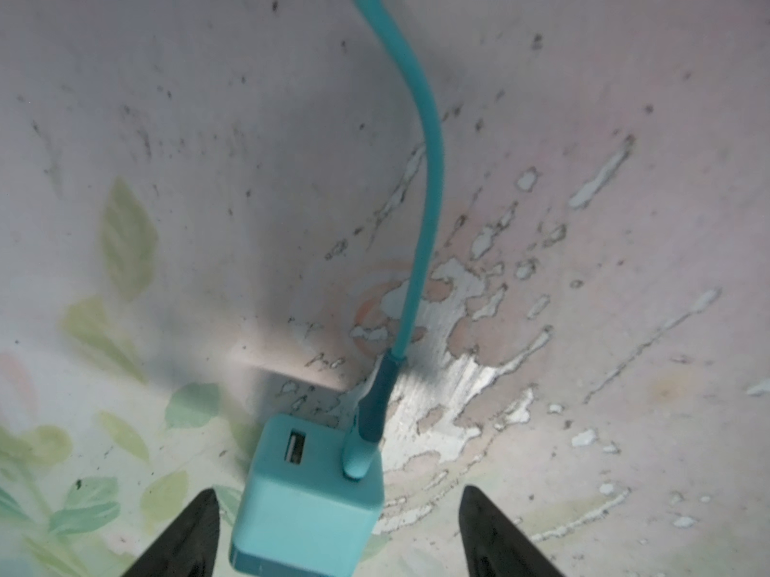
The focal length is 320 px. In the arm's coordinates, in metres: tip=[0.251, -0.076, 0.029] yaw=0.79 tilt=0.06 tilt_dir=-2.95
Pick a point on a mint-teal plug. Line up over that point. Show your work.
Mint-teal plug: at (307, 499)
Where the gripper would land: (338, 492)
Gap right in the picture ≈ -0.007 m
Gap up in the picture ≈ 0.006 m (measured parallel to the ground, though from here the point appears below the landing spot)
Picture right, in the arm's axes = (cos(yaw), sin(yaw)) = (cos(0.79), sin(0.79)) = (0.704, 0.710)
Picture up, in the arm's axes = (-sin(yaw), cos(yaw)) = (-0.710, 0.704)
Move = gap right · picture right + gap up · picture up = -0.007 · (0.704, 0.710) + 0.006 · (-0.710, 0.704) = (-0.009, -0.001) m
Goal = tip + move = (0.251, -0.076) + (-0.009, -0.001) = (0.242, -0.077) m
Distance to move = √((-0.009)² + (-0.001)²) = 0.009 m
Lined up already (within 0.02 m)? 0.009 < 0.02, so yes
